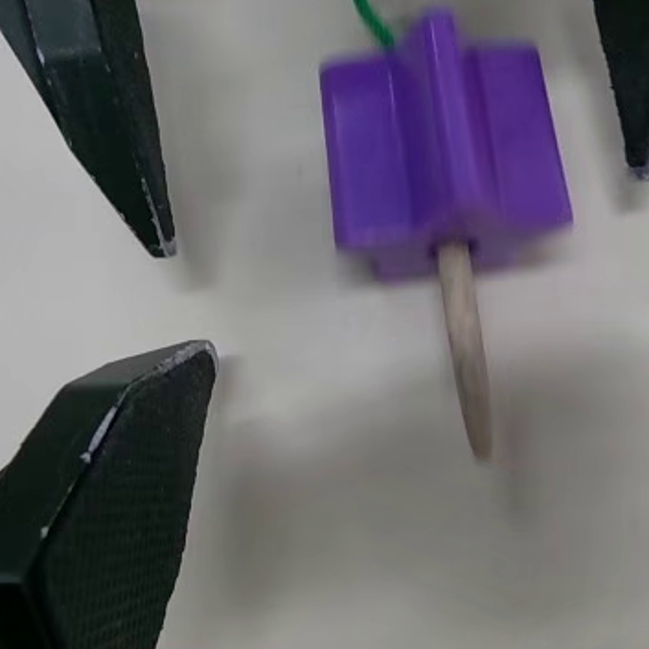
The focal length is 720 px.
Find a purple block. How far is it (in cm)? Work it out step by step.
Location: (442, 146)
Edge pixels: (427, 13), (455, 239)
Apparent span = √((455 - 427)² + (239 - 13)²) = 228 px
Actual span ≈ 3.2 cm
Distance = focal length · actual span / apparent span = 720 · 3.2 / 228 = 10.1 cm
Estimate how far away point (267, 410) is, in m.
0.110
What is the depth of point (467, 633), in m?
0.101
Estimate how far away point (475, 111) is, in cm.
10.2
